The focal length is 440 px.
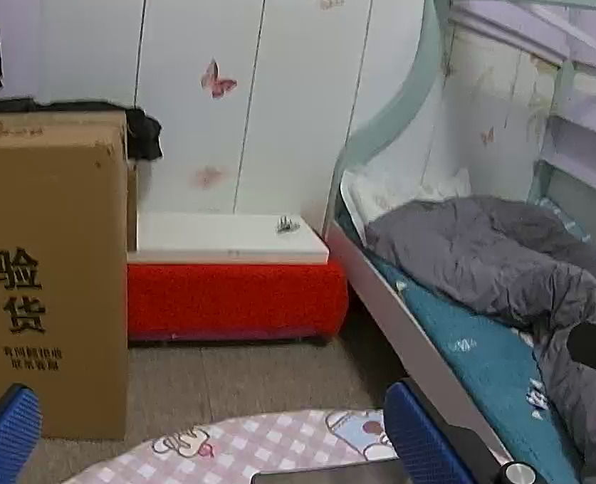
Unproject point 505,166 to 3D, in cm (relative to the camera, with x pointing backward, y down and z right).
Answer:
(-192.9, -36.0, 101.1)

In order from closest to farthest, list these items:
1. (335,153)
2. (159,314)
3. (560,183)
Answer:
(159,314) < (335,153) < (560,183)

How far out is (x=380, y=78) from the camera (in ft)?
5.188

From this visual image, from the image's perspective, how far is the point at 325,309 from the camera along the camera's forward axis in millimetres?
1534

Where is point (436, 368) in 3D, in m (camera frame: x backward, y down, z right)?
(-1.071, 0.317, 0.368)

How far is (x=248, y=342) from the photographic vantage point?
1.573 metres

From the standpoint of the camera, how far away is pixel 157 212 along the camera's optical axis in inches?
60.58

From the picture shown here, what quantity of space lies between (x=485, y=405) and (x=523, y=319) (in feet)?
1.245

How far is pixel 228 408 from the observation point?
1.278 m

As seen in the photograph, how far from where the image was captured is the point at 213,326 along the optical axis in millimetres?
1415

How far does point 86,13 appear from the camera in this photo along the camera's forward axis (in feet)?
3.821

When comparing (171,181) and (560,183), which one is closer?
(171,181)

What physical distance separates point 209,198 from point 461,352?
1.023 m

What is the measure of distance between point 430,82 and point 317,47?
1.590ft

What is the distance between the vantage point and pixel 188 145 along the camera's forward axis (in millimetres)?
1481

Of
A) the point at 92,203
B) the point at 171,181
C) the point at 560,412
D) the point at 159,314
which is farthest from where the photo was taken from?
the point at 171,181

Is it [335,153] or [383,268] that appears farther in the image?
[335,153]

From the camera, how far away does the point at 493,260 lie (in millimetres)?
1288

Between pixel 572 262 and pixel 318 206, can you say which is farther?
pixel 318 206

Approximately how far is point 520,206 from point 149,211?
145.0 centimetres

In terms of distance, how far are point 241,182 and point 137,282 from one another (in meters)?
0.562

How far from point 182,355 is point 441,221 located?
1010 millimetres

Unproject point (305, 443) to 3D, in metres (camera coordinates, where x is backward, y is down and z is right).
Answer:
(-0.374, 0.183, 0.013)
